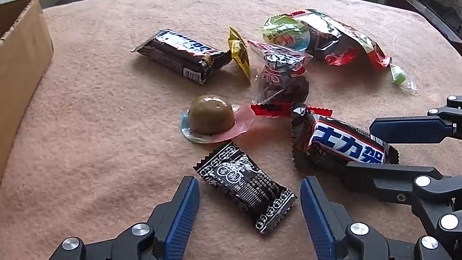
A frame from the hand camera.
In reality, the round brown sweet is 1 inch wide.
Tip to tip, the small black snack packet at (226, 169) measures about 2 inches.
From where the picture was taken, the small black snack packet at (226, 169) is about 5 inches away.
